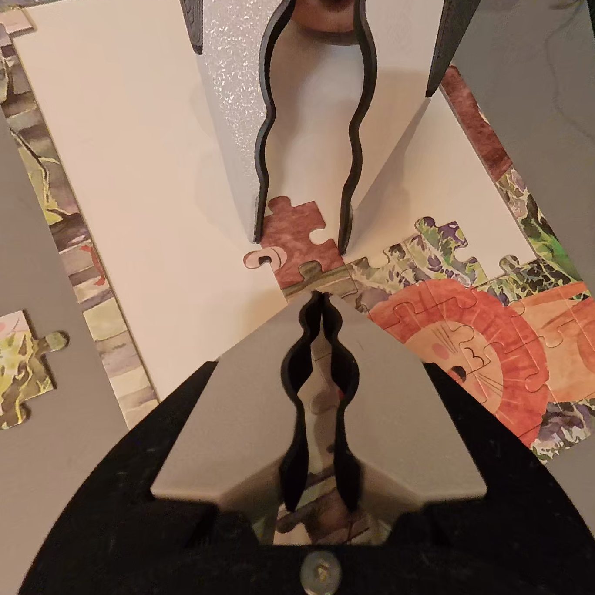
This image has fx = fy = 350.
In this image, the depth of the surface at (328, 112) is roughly 18.7 cm.
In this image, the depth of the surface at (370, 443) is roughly 7.0 cm.
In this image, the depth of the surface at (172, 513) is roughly 6.0 cm.
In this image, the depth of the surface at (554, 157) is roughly 19.1 cm.
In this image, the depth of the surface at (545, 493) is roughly 5.7 cm.
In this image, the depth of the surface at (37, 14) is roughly 19.0 cm.
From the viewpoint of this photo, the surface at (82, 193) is 16.4 cm away.
